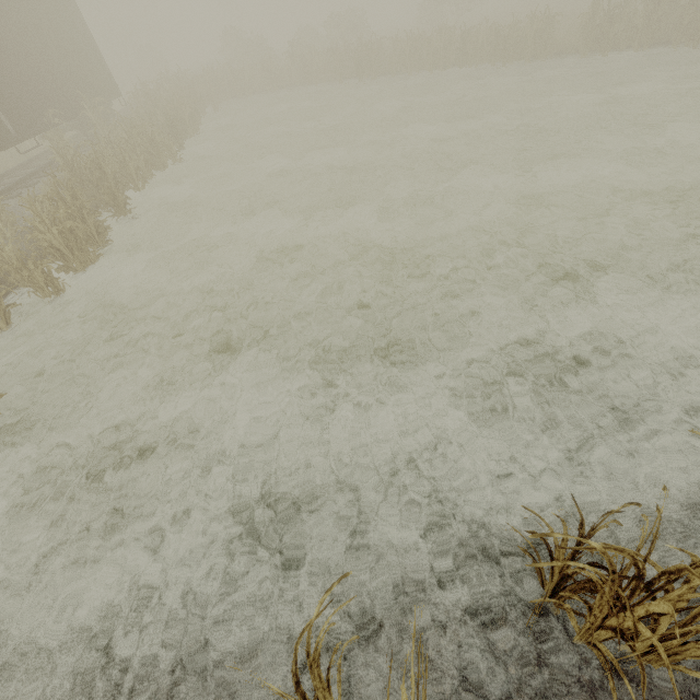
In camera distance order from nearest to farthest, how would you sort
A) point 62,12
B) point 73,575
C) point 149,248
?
1. point 73,575
2. point 149,248
3. point 62,12

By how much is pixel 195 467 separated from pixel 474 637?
125 inches

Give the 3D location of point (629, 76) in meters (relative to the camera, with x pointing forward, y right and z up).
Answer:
(12.95, 10.34, 10.13)

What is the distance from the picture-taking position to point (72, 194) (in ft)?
26.9

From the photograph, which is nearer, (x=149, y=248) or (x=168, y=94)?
(x=149, y=248)

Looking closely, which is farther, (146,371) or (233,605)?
(146,371)

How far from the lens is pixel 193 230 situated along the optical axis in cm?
945

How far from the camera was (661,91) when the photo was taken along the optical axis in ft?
37.3

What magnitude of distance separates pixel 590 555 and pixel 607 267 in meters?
4.68

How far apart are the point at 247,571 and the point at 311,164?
39.9 ft

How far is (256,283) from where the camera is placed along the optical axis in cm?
700

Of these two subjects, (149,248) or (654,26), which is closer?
(149,248)

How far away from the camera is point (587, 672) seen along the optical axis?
2.29 m

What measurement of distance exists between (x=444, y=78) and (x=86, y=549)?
22.6m

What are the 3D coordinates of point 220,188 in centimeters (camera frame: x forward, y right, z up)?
(1159, -429, 534)

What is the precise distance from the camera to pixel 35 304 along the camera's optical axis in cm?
761

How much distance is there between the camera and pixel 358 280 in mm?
6551

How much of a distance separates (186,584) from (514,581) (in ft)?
9.15

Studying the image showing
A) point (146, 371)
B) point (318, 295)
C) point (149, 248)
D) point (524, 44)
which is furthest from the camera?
point (524, 44)

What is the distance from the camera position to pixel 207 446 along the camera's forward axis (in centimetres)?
425

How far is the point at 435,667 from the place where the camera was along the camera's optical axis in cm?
242

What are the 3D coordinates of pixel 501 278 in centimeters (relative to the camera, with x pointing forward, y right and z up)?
(588, 254, 120)

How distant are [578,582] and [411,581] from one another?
1.25m
